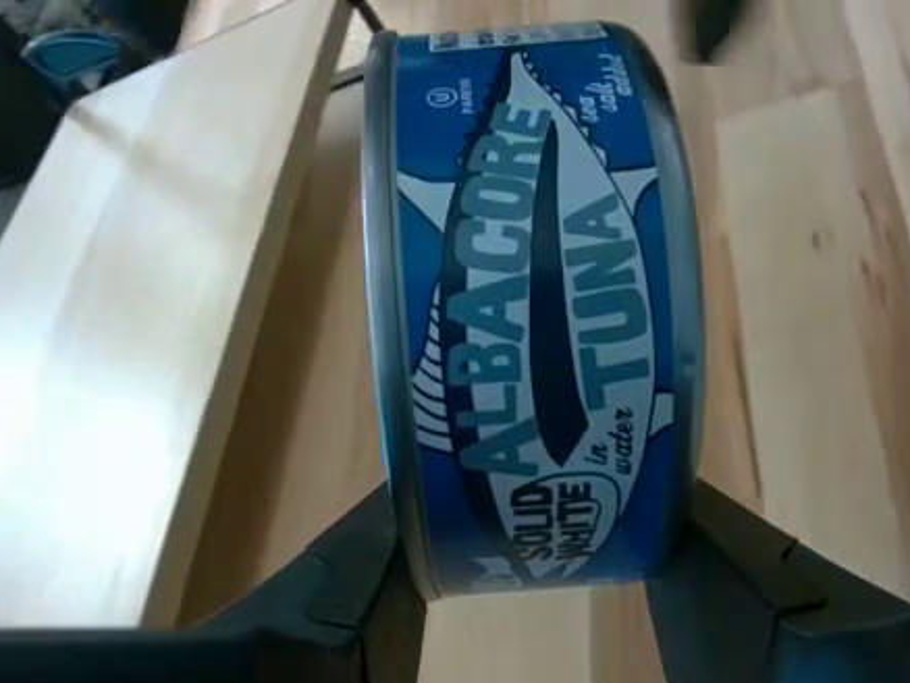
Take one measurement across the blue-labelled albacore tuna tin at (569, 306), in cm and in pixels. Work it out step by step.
True size ≈ 3.5 cm
Opposite edges: (369, 317), (699, 299)
Size in pixels = √((699 - 369)² + (317 - 299)²) = 330 px
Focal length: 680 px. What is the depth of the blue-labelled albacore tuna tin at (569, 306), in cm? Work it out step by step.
Distance = focal length · true size / size in pixels = 680 · 3.5 / 330 = 7.2 cm
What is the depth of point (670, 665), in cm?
8.2
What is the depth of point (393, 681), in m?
0.07
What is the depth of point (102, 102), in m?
0.36
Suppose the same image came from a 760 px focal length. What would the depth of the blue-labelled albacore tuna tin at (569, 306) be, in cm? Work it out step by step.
Distance = focal length · true size / size in pixels = 760 · 3.5 / 330 = 8.1 cm
